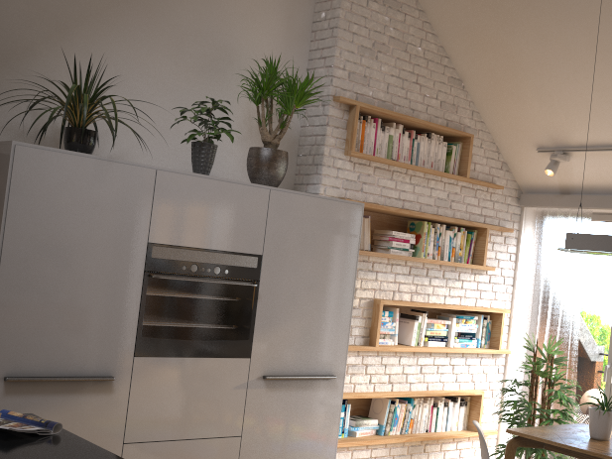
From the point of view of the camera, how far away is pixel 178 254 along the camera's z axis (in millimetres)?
4778

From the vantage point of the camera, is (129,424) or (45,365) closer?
(45,365)

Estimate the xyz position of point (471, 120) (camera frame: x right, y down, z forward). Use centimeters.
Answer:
(133, -88, 697)

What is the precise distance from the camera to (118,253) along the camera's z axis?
4561mm

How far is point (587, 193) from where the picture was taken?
6.93 metres

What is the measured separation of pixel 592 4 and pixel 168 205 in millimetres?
3023

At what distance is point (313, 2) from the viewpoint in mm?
6279

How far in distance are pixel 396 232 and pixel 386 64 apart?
4.04ft

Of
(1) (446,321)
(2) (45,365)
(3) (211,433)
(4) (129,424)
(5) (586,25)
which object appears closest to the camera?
(2) (45,365)

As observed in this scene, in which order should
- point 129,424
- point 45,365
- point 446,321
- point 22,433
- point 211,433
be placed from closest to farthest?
point 22,433 < point 45,365 < point 129,424 < point 211,433 < point 446,321

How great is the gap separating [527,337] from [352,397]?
1826mm

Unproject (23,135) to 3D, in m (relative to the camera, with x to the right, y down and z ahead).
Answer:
(-1.57, -0.52, 5.03)

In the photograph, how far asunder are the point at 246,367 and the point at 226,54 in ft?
6.88

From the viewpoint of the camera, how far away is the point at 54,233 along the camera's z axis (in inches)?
171

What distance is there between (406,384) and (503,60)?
254cm

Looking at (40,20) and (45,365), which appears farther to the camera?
(40,20)

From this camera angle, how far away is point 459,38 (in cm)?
655

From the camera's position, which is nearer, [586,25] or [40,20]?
[40,20]

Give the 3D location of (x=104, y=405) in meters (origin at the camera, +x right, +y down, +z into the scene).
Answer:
(-1.02, 0.90, 4.55)

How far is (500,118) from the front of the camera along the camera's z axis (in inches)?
272

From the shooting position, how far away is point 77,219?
4.42 metres

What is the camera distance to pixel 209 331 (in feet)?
16.2

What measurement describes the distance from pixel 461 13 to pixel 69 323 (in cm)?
363
